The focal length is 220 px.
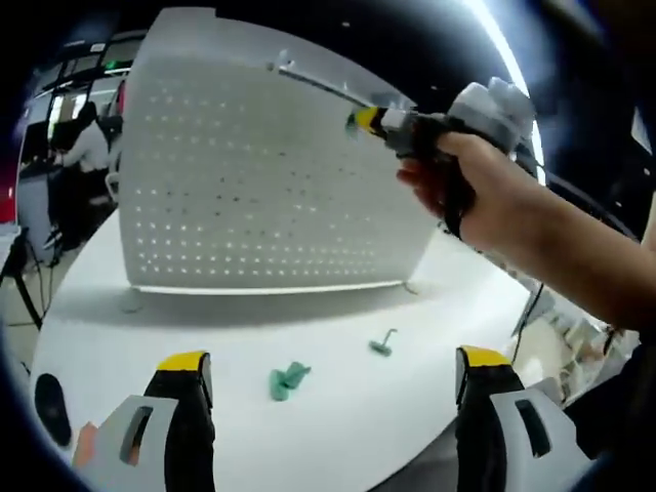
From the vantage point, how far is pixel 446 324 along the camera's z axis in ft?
1.64

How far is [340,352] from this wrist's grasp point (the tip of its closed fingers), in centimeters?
24.5

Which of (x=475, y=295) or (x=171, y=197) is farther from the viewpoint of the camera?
(x=475, y=295)

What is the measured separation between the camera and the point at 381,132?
20.0 cm

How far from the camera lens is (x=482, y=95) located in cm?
11.4

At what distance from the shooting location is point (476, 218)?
0.13 meters

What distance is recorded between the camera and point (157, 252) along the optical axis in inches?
10.35

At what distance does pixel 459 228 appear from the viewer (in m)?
0.16

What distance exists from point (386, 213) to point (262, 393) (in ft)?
1.32

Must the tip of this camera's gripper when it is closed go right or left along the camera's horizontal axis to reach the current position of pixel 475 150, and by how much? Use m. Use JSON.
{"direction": "right", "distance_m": 0.103}

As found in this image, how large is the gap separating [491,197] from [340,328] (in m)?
0.34

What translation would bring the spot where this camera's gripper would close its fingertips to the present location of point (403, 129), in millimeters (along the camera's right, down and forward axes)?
(67, -159, 42)

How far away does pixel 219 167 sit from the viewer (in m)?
0.26

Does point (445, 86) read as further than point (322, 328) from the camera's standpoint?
Yes

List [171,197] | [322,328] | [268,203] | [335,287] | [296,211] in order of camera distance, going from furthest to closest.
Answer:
1. [335,287]
2. [322,328]
3. [296,211]
4. [268,203]
5. [171,197]

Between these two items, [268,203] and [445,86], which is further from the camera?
[445,86]

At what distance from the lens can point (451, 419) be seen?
0.24m

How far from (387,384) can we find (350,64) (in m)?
3.40

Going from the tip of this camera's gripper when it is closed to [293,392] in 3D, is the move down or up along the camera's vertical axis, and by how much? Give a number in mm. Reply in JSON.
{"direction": "down", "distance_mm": 138}

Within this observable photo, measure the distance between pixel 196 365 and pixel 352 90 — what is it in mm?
3327

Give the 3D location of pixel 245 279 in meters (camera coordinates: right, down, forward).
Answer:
(-0.156, 0.051, 0.371)

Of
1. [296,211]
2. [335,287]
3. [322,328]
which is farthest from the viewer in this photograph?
[335,287]

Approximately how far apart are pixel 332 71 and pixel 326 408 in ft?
10.66

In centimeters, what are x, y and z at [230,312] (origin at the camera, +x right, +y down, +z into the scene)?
(-17.3, 10.4, 33.3)

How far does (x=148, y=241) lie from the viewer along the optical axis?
9.71 inches

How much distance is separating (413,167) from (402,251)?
384 mm

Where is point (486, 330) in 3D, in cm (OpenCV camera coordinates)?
(48.2, 24.8, 52.0)
